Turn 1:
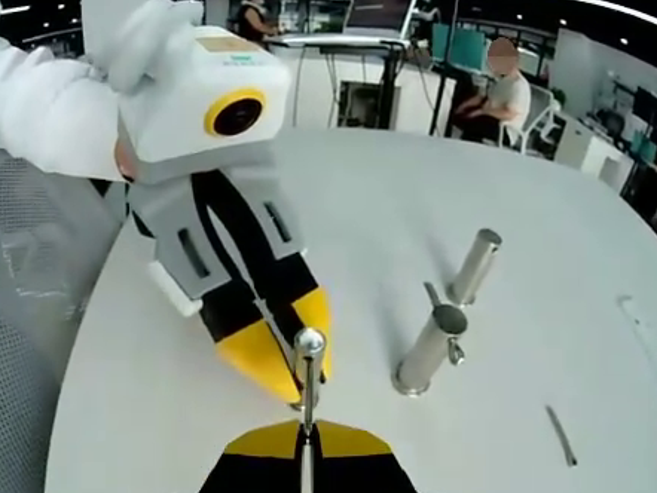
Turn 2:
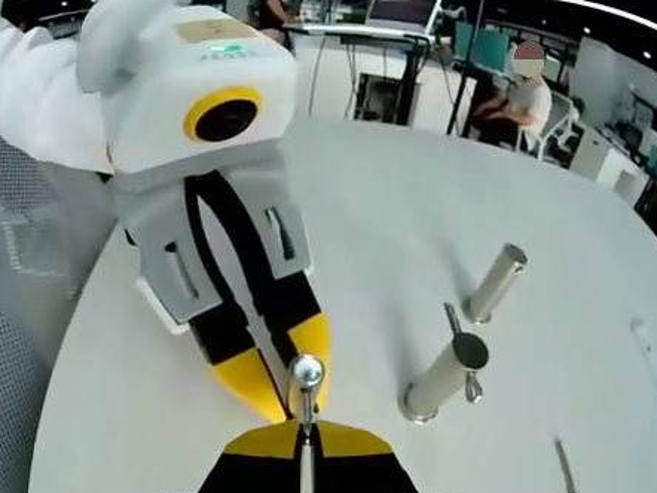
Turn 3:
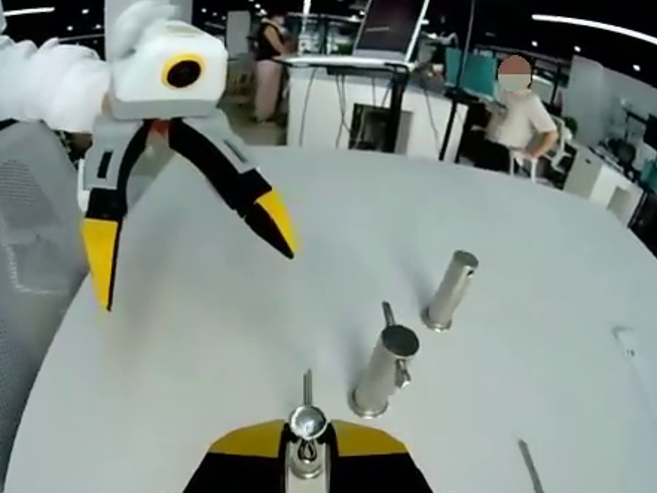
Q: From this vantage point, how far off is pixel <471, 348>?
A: 22.1cm
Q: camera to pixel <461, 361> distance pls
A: 20.9cm
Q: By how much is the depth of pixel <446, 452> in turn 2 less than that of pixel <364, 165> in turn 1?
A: 28.0cm
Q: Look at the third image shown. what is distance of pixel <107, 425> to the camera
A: 13.0cm
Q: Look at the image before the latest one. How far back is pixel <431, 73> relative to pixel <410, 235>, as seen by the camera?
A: 145.0cm
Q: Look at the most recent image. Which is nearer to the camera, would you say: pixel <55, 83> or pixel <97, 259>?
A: Pixel <97, 259>
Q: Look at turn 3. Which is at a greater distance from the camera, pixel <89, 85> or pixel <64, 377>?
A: Pixel <89, 85>
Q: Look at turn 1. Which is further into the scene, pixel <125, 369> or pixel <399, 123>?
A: Pixel <399, 123>
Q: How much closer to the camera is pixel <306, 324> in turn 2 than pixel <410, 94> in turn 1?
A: 173.4cm
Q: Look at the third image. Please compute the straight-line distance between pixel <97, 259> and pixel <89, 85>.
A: 16.5cm
